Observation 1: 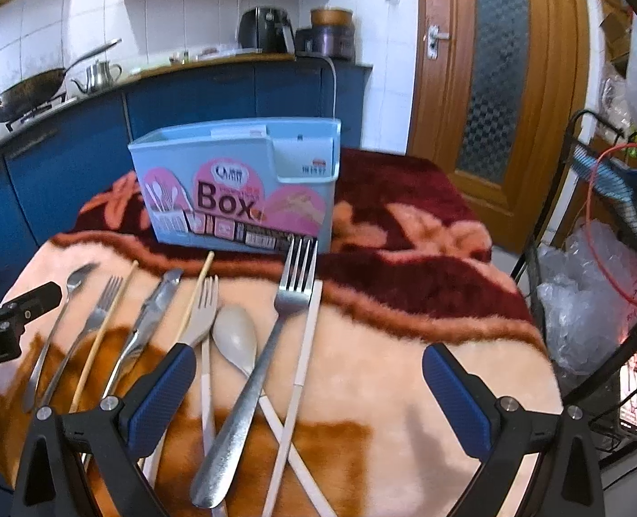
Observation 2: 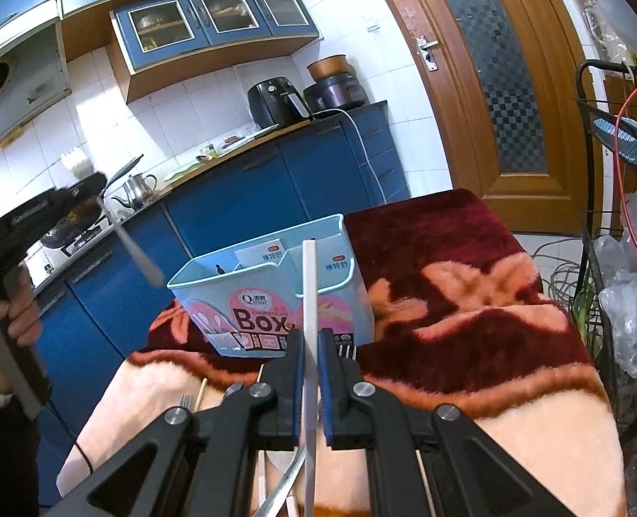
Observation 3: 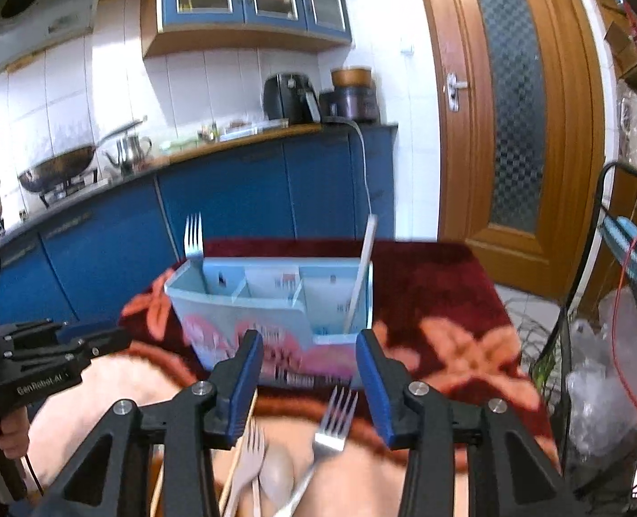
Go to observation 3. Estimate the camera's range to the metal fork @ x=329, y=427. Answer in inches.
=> 8.0
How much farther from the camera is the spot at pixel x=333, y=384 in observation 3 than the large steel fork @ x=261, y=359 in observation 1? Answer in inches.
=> 3.3
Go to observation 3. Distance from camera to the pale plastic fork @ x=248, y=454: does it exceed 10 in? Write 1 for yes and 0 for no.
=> 0
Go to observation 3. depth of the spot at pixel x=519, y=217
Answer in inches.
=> 41.1
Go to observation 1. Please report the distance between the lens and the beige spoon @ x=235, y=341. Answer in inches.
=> 6.4
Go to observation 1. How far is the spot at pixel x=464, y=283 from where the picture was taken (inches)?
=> 8.3
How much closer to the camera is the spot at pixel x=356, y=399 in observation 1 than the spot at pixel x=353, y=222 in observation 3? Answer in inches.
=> 47.2
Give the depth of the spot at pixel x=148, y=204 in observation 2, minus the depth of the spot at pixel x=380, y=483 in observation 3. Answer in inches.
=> 20.1
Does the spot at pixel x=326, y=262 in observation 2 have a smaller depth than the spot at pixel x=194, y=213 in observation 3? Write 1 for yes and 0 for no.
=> 1
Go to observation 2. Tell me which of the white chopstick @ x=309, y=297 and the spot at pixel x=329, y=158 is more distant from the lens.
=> spot at pixel x=329, y=158
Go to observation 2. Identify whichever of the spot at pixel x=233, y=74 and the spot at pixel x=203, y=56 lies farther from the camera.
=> spot at pixel x=233, y=74
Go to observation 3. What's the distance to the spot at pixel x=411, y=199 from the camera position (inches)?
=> 59.0
